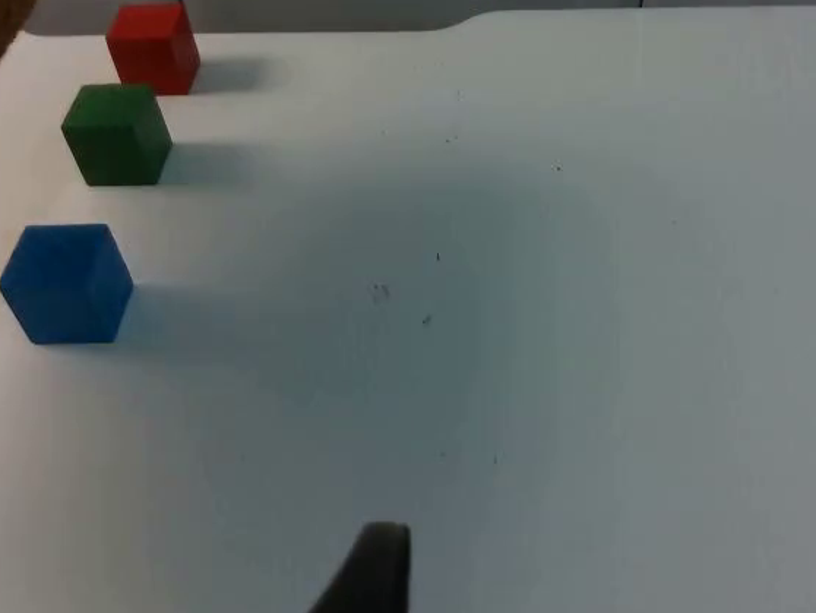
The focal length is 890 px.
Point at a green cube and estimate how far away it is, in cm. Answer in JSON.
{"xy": [117, 135], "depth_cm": 59.7}
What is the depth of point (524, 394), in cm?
49.2
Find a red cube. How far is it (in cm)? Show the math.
Location: (155, 47)
Edge pixels: (110, 52), (197, 47)
Size in pixels = √((197 − 110)² + (52 − 47)²) = 87 px
True size ≈ 6.6 cm
Depth = focal length × true size ÷ size in pixels = 890 × 6.6 ÷ 87 = 67.5 cm
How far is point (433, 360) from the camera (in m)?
0.510
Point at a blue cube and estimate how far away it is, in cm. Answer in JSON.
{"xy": [66, 283], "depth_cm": 49.6}
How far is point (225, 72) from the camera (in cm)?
72.0
